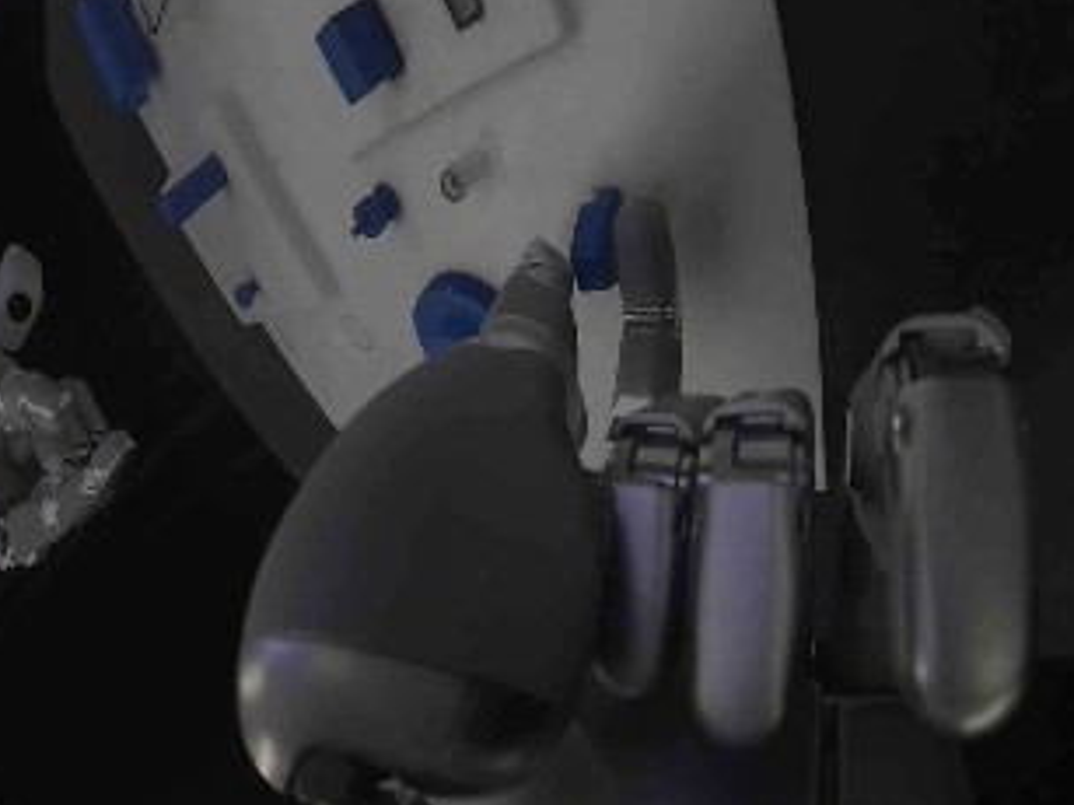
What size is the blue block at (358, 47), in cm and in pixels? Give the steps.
Physical size ~ 2.3 cm
Edge pixels: (341, 12), (379, 87)
Size in the image = sqrt((379 - 341)**2 + (87 - 12)**2) = 84 px
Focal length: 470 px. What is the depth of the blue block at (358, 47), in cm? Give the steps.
Distance from the camera = focal length * physical size / size in the image = 470 * 2.3 / 84 = 12.9 cm
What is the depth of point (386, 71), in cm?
12.9
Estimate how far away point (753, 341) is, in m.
0.154
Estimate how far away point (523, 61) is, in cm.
13.0
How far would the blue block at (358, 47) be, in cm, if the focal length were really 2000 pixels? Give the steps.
Distance from the camera = focal length * physical size / size in the image = 2000 * 2.3 / 84 = 54.8 cm
